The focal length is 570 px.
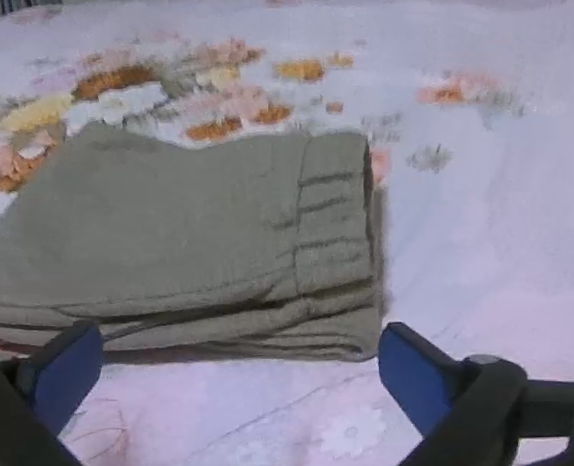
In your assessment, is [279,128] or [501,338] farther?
[279,128]

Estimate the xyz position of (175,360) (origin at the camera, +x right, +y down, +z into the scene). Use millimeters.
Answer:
(-67, 78, 338)

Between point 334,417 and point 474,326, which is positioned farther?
point 474,326

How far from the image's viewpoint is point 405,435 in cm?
28.8

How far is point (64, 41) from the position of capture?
1.001m

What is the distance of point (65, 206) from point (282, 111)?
28.7 centimetres

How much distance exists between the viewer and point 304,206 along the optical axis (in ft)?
1.223

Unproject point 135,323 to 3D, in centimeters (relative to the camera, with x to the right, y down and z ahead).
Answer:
(-9.0, 5.5, 33.2)

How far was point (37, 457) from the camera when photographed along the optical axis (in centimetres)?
6.3

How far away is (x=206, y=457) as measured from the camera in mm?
284

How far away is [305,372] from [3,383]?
261 millimetres

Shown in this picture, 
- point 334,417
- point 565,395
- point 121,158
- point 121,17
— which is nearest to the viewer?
point 565,395

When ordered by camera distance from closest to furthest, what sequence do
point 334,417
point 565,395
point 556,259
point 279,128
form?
point 565,395, point 334,417, point 556,259, point 279,128

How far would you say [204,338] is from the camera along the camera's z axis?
331 millimetres

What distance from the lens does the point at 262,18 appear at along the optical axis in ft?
3.191

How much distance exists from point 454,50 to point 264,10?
17.07 inches

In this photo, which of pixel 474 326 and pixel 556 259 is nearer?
pixel 474 326

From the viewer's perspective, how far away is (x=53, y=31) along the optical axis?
1.075m

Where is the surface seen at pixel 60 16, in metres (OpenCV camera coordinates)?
(-0.523, -0.500, 1.185)

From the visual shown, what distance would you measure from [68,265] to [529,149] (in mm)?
419

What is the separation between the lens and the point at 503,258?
39.6 cm

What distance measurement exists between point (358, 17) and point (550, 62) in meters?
0.364

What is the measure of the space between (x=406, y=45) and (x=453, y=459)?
0.786m
